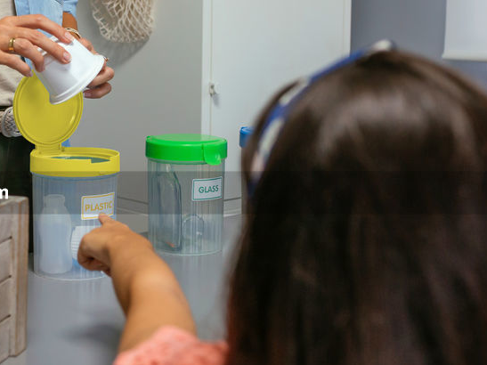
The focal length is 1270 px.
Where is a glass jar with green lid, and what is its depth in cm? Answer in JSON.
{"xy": [185, 192], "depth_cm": 168.8}
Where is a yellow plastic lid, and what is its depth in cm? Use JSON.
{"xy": [55, 133], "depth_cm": 166.2}
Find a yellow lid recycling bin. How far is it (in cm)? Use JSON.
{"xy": [63, 181], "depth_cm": 159.6}
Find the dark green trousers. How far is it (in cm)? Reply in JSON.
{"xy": [1, 165], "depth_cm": 184.7}
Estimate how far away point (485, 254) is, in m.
1.027
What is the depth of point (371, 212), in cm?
101.7
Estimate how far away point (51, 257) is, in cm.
157.7
